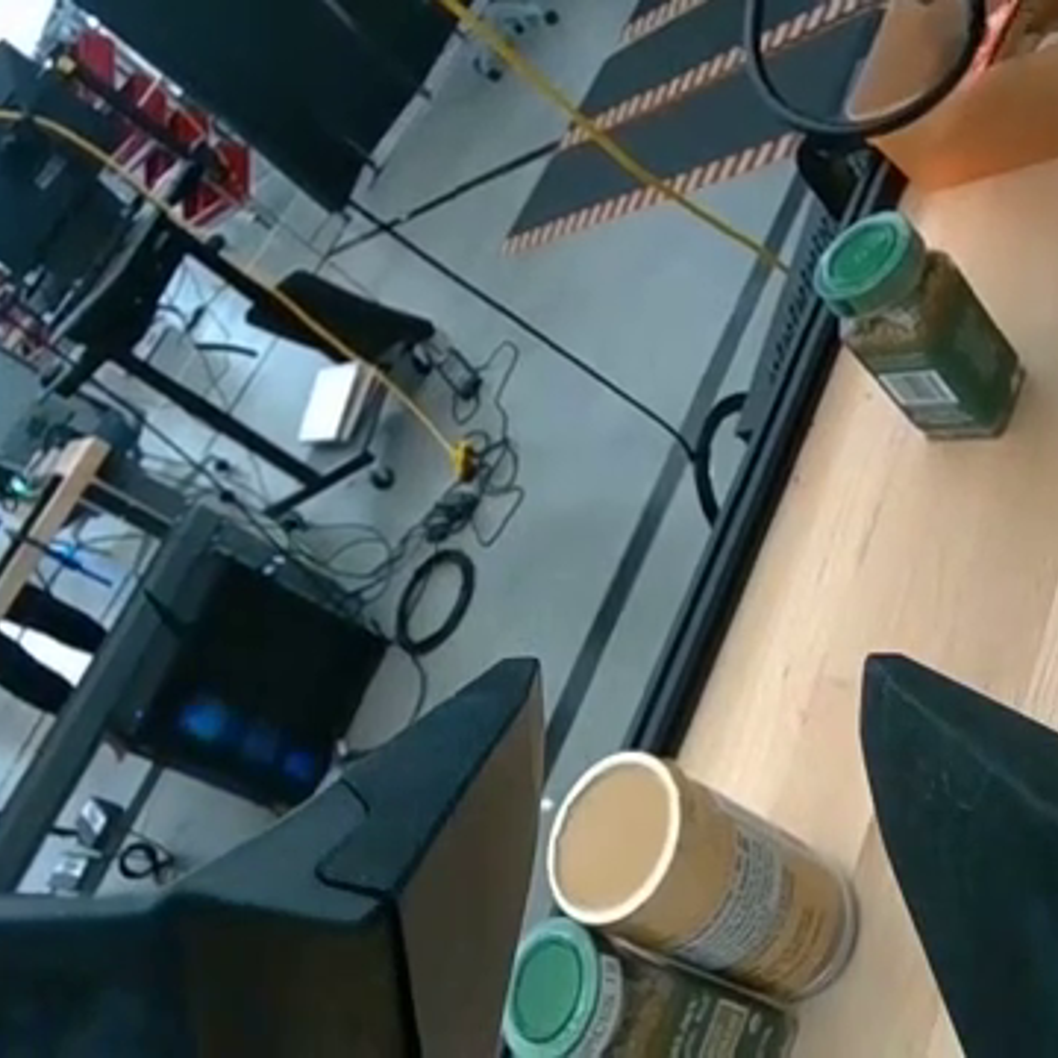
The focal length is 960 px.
Prompt: I'm curious how wide the green-lidded jar near <927, 339> is. (Unit: m) A rough figure will do.
Response: 0.05 metres.

Prompt: What's the z-distance of the green-lidded jar near <927, 339> from the camera? (Unit: m) A rough figure will do.
Response: 0.39 metres.

Prompt: What size is the green-lidded jar near <927, 339> along its longest edge? (Unit: m) A rough figure will do.
Response: 0.11 metres.

